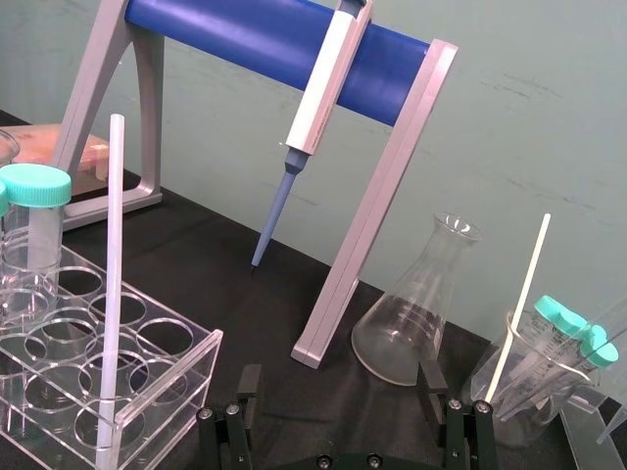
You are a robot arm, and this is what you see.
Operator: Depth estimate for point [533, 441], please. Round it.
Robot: 0.33 meters
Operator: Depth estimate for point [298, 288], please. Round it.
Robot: 0.43 meters
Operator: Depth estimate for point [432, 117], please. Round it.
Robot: 0.65 meters
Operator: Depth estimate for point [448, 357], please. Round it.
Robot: 0.41 meters
